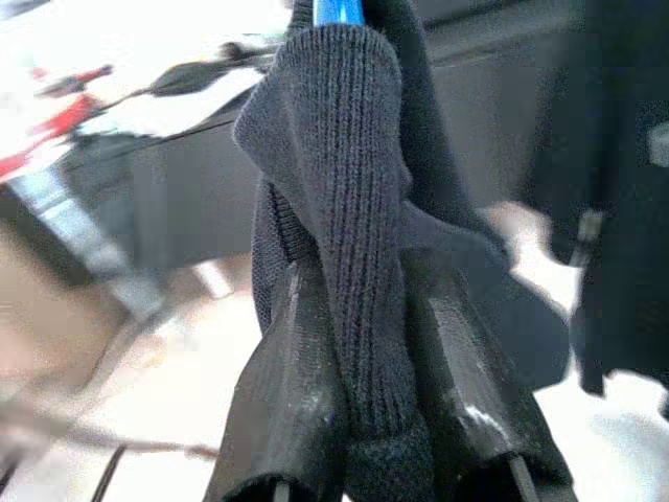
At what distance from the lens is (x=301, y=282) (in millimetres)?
69

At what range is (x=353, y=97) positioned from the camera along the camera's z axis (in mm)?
62

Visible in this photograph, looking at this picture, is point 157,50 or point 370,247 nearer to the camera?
point 370,247

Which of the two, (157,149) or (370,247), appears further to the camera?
(157,149)

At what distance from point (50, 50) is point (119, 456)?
1.013 metres

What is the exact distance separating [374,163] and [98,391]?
1.309 m

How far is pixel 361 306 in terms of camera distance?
0.062 meters

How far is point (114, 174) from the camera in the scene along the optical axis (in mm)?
870

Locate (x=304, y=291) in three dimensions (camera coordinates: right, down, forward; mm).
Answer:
(-5, 7, 67)

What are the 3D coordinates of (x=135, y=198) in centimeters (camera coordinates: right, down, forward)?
(-43.6, -11.0, 90.4)

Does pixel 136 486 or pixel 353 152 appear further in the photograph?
pixel 136 486

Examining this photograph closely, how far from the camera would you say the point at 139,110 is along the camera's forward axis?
2.716ft

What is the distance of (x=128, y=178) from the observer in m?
0.873

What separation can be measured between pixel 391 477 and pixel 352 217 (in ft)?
0.120

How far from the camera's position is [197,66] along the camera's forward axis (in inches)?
32.82

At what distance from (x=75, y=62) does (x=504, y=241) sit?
4.298 ft

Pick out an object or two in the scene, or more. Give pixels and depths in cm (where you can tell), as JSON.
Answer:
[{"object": "black knitted garment", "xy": [350, 208], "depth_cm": 6.1}, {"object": "blue hanger", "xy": [338, 9]}]

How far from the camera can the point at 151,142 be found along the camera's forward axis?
82.3 cm
